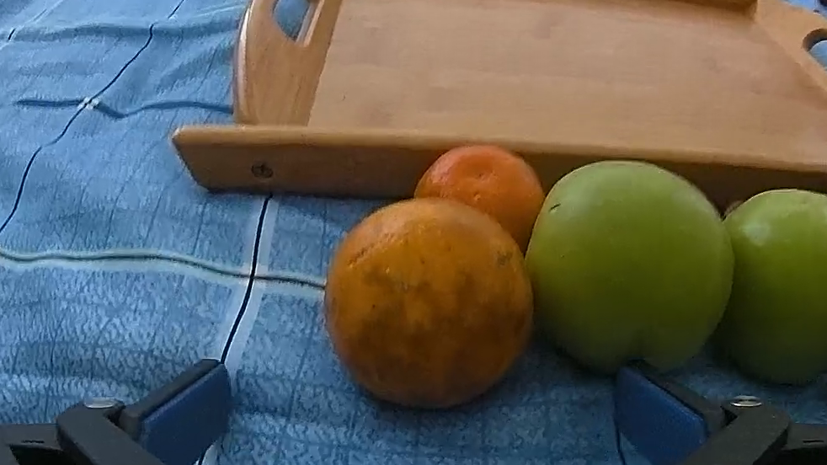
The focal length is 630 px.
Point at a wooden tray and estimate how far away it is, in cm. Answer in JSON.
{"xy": [422, 52], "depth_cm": 31.0}
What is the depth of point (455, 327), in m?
0.141
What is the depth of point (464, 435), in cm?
15.3
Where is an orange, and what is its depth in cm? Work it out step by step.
Pixel: (427, 284)
Edge pixels: (428, 199), (428, 408)
Span in pixels = 408 - 199 = 209 px
Physical span: about 5.2 cm
Depth = focal length * physical span / span in pixels = 630 * 5.2 / 209 = 15.7 cm
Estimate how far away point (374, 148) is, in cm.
21.1
